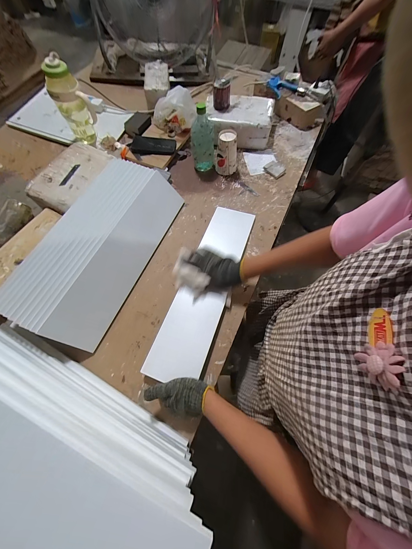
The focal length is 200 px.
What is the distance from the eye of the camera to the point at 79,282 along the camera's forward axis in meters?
0.515

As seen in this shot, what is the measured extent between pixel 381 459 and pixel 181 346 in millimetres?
403

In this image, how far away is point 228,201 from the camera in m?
0.728

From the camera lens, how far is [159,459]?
34.6cm

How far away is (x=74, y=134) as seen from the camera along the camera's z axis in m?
0.813

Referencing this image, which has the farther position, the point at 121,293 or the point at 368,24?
the point at 368,24

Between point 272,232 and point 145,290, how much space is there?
1.429 ft

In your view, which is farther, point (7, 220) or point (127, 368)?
point (7, 220)

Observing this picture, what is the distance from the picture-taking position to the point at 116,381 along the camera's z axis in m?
0.498

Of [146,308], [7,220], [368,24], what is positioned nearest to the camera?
[146,308]

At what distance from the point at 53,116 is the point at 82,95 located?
1.122ft

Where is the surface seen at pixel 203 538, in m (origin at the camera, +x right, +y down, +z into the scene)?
(-0.003, 0.298, 0.230)

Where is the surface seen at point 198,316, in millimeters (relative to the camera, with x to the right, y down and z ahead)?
(-19, 109, 532)

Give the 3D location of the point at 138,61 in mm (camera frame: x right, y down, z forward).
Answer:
(-336, -1063, 1012)

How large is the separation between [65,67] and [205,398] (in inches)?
41.69

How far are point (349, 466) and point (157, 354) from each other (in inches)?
15.68

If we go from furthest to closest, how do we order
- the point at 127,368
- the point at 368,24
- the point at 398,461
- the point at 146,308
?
the point at 368,24 > the point at 146,308 > the point at 127,368 > the point at 398,461

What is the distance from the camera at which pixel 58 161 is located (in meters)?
0.682

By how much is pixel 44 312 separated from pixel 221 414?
0.450 m

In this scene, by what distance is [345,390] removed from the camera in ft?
0.633

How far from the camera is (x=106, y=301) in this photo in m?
0.556

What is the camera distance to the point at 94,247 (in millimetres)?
539
